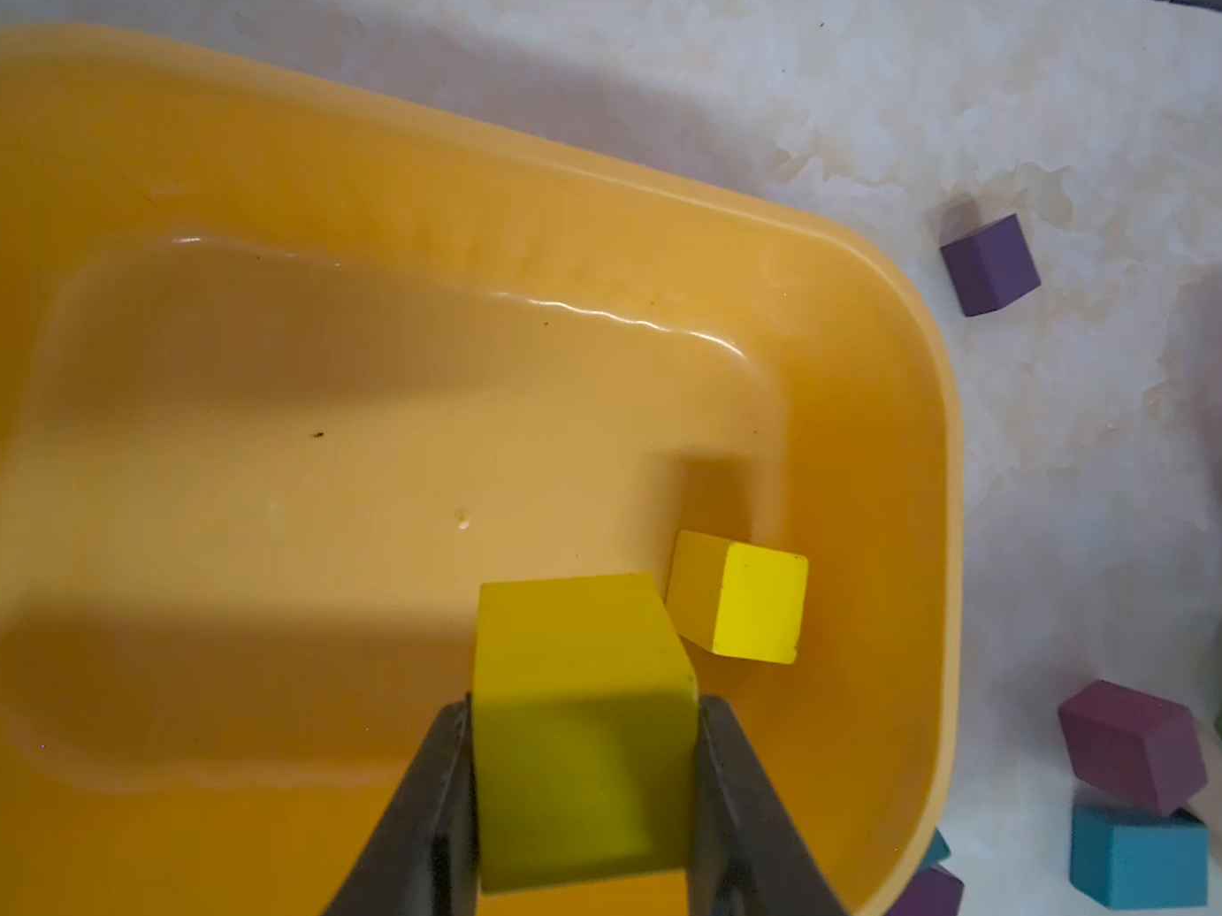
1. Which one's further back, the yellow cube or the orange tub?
the orange tub
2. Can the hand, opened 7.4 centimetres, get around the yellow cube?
yes
